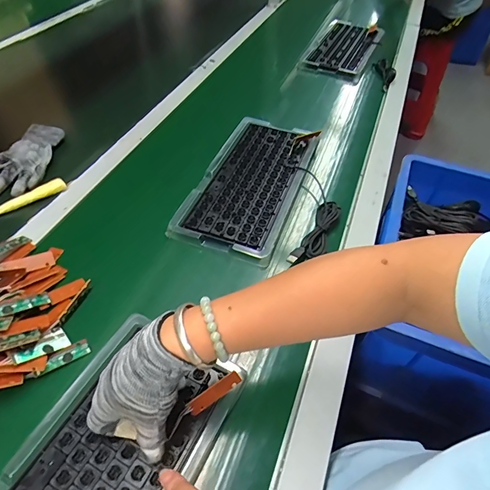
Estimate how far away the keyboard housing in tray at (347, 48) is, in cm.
99.6
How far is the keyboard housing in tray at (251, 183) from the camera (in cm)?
60.5
